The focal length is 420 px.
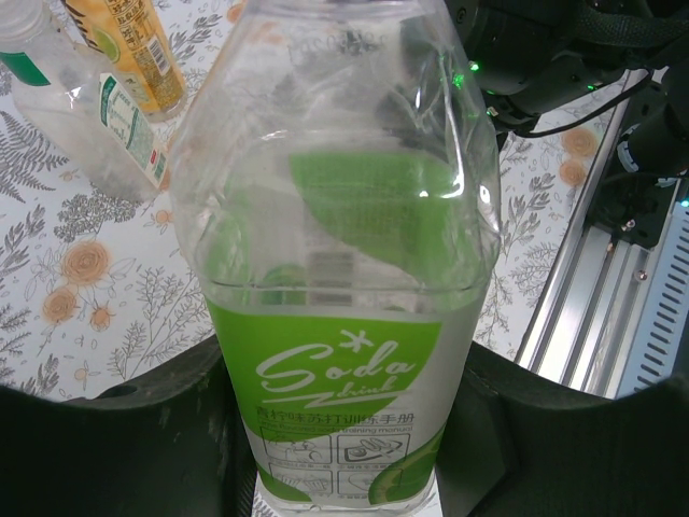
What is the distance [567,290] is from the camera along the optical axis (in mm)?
399

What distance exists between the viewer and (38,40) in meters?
0.241

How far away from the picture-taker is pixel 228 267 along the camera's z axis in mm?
74

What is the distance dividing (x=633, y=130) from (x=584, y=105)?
0.206 feet

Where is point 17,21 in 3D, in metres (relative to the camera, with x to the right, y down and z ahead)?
(-0.175, -0.129, 0.227)

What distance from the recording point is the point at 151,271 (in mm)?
380

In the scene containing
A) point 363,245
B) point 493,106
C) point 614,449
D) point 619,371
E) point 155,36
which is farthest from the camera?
point 619,371

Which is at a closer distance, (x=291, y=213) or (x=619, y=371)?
(x=291, y=213)

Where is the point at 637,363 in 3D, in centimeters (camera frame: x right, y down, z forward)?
(27.1, 9.5, 38.0)

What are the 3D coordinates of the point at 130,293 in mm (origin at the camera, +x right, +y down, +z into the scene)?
(-186, 30, 373)

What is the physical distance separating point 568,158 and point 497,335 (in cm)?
21.1

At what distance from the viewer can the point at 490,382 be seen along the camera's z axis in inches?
3.19

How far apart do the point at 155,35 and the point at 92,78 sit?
89mm

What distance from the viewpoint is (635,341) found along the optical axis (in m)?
0.386

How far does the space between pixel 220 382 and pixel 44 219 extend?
395 millimetres

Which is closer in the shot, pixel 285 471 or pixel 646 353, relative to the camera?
pixel 285 471

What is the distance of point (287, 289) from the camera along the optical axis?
71 mm

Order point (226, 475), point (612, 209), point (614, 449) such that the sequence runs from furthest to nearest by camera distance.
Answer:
point (612, 209) > point (226, 475) > point (614, 449)

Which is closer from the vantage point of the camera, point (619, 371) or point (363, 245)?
point (363, 245)

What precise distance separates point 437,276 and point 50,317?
399 millimetres

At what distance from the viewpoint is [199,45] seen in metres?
0.460

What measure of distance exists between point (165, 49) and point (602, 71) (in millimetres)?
340

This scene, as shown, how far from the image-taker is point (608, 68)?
220mm
